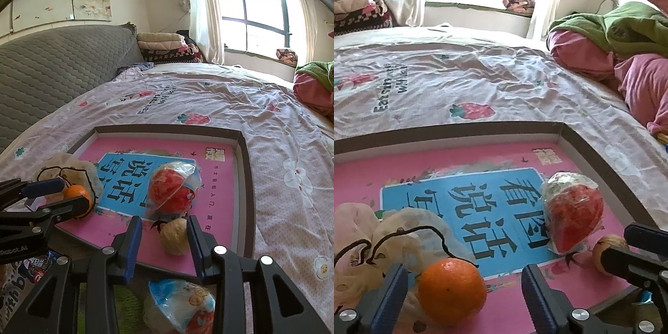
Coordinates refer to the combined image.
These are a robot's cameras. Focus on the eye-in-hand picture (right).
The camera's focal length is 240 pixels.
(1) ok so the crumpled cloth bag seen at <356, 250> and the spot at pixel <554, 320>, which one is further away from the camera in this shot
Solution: crumpled cloth bag seen at <356, 250>
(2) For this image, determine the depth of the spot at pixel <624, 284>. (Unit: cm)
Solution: 16.7
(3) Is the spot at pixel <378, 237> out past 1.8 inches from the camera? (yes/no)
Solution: yes
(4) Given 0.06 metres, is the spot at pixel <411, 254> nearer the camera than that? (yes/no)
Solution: no
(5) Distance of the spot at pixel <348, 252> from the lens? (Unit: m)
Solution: 0.097
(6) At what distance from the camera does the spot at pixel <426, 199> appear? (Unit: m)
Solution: 0.202
